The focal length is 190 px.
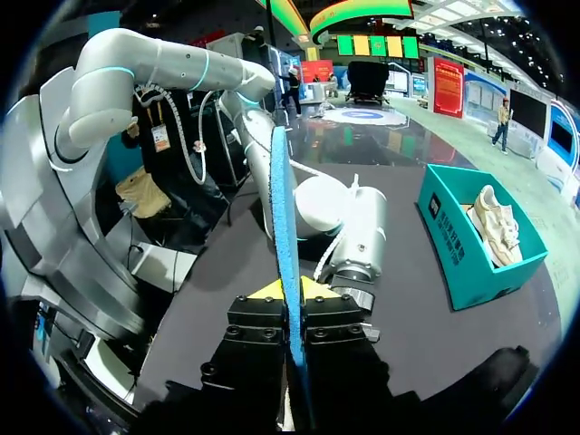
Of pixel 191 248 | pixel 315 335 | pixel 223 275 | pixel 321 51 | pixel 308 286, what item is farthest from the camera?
pixel 321 51

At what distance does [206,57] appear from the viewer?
267 millimetres

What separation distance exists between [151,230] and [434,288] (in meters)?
2.303

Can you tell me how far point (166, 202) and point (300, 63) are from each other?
265.73 inches

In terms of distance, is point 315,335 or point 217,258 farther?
point 217,258

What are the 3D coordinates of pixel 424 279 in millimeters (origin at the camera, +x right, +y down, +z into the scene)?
(285, 156, 328)

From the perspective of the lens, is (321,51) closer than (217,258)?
No

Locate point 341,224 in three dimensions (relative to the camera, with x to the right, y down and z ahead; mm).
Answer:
(85, 29, 340)

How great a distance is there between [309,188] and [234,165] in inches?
73.89

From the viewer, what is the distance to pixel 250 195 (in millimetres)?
673

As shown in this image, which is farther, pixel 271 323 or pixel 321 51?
pixel 321 51

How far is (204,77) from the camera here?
291 millimetres

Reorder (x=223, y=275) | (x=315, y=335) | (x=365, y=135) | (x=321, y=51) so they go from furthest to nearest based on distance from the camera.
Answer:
(x=321, y=51) > (x=365, y=135) > (x=223, y=275) > (x=315, y=335)

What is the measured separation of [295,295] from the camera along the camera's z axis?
0.301 feet

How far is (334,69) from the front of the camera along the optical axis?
5891mm

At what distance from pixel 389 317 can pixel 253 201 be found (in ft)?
1.726

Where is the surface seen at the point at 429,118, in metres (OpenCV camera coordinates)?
(4.171, -2.785, 4.361)

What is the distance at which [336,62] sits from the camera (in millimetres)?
5709

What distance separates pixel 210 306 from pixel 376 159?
2.857 metres

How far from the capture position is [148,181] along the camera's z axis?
1744 mm

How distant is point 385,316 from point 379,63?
7.116m

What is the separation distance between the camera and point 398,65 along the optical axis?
4.893m

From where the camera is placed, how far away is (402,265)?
37.1 cm
